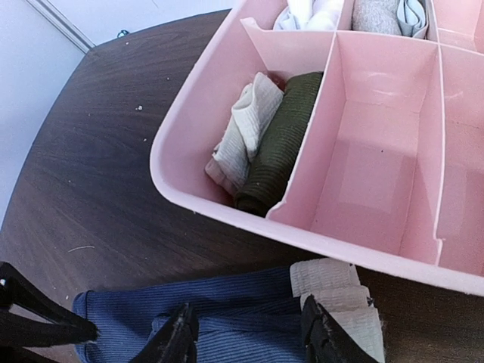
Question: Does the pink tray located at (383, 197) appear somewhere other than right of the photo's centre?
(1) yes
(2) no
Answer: 2

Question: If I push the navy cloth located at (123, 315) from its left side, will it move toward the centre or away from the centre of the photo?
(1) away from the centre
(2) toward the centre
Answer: 2

